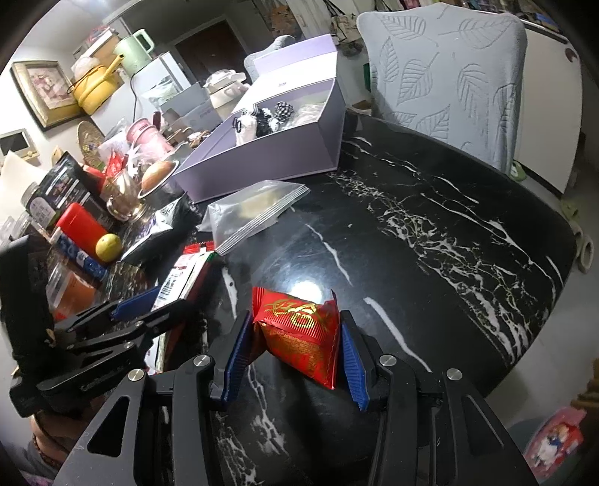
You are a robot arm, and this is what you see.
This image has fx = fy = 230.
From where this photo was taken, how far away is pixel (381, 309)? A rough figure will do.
From the lens, pixel (381, 309) is about 0.13 metres away.

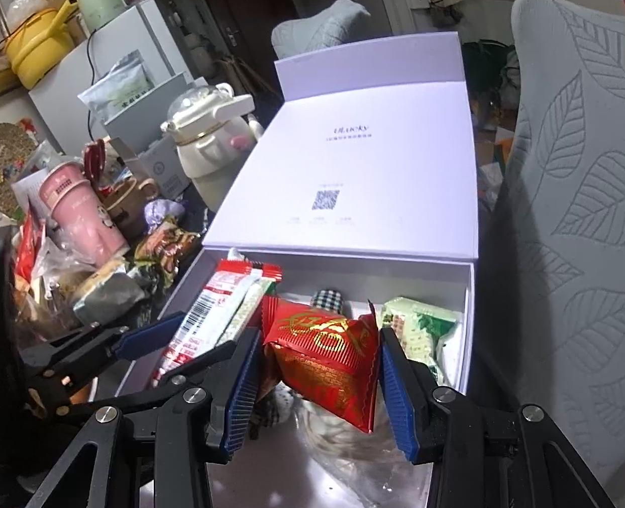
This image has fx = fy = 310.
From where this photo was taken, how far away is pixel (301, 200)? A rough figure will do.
From the lens, pixel (301, 200) is about 0.25 metres away.

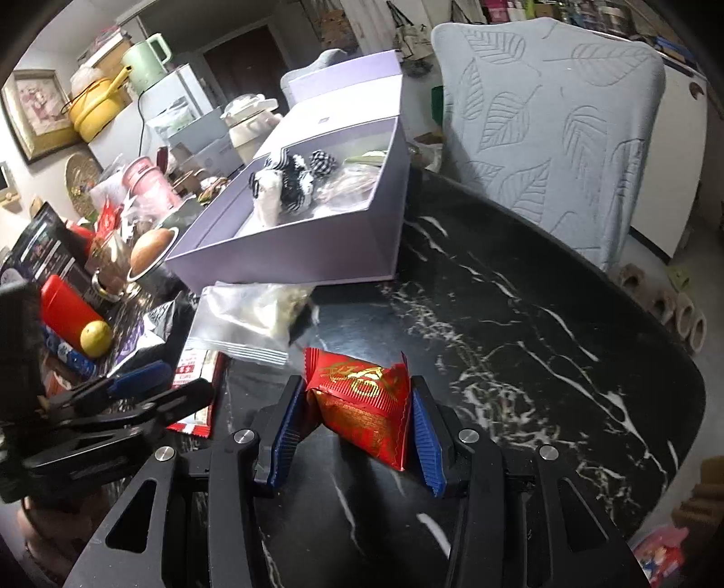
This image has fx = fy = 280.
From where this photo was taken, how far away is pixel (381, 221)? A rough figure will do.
From the lens, pixel (381, 221) is about 0.18 metres away.

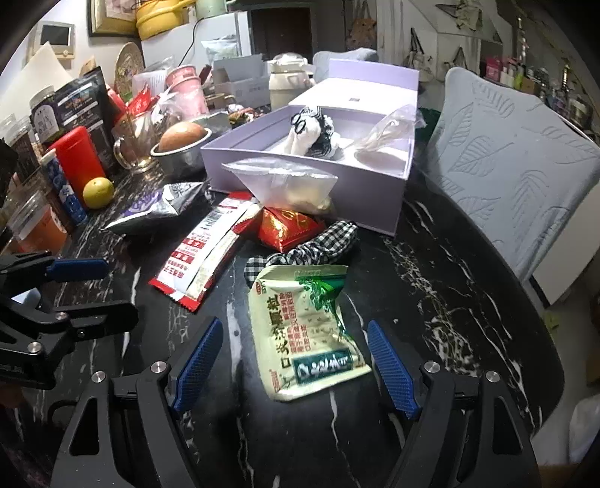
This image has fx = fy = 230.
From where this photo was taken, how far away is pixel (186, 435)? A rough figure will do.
From the lens, pixel (186, 435) is about 0.10 metres away.

